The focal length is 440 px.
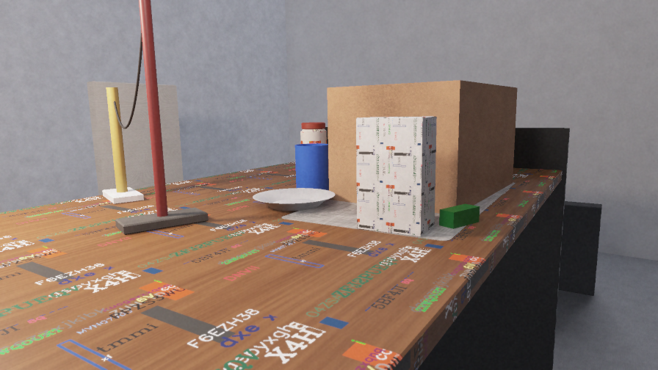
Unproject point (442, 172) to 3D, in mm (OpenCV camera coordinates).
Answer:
(190, -22, 738)

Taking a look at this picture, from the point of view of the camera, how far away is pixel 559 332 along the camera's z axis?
1.92 meters

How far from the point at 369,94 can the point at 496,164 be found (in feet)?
1.04

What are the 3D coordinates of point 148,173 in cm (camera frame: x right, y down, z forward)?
(-82.4, -5.2, 201.7)

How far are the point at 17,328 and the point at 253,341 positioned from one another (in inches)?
8.11

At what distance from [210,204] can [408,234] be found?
0.42m

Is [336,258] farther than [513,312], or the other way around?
[513,312]

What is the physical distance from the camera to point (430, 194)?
0.64 metres

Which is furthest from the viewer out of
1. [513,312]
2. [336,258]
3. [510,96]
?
[513,312]

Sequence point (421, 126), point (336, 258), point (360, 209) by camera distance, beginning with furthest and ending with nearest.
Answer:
point (360, 209), point (421, 126), point (336, 258)

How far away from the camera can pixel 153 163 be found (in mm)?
690

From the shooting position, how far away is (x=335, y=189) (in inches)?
34.33

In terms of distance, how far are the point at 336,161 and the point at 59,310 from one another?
550mm

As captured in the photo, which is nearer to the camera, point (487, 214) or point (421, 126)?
point (421, 126)

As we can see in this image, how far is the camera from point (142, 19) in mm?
654

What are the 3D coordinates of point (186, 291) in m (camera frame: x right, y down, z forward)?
(-0.144, 0.107, 0.445)

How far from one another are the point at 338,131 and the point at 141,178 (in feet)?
4.69

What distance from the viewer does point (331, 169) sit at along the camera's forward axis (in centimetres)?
87.1

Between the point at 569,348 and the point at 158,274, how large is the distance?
1.84m

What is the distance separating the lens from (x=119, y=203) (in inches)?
34.93

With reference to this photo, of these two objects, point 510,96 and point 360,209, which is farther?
point 510,96

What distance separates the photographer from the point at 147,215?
0.71 metres

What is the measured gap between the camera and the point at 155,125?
680 mm
